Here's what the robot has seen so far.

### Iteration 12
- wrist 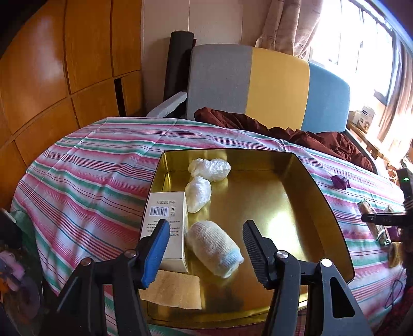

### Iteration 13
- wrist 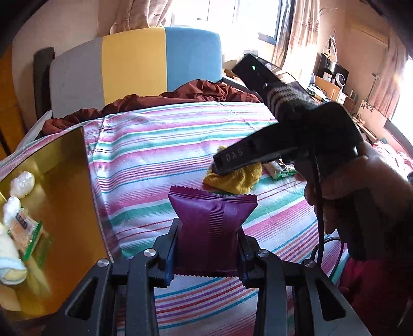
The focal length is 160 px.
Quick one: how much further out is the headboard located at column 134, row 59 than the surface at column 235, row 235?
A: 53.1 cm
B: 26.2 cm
A
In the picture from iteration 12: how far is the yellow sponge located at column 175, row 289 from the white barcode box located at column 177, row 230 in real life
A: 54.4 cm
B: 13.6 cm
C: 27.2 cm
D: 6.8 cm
D
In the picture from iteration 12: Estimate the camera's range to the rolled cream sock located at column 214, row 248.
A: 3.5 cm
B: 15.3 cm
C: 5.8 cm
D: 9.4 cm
B
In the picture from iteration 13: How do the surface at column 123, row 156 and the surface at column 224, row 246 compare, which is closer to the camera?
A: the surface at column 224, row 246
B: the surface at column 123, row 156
A
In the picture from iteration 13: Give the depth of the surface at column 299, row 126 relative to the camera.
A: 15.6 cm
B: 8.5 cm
B
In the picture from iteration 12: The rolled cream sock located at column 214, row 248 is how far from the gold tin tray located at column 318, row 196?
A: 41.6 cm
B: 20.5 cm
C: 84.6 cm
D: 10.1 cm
B
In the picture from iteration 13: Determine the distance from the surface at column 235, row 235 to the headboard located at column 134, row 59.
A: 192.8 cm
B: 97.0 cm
B
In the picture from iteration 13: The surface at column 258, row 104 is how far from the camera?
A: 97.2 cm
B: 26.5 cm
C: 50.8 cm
C
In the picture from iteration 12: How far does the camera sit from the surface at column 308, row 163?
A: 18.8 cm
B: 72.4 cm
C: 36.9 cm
C
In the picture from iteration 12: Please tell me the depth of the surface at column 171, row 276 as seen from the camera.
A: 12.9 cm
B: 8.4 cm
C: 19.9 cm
A
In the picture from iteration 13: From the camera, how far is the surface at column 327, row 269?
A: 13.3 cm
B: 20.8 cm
A
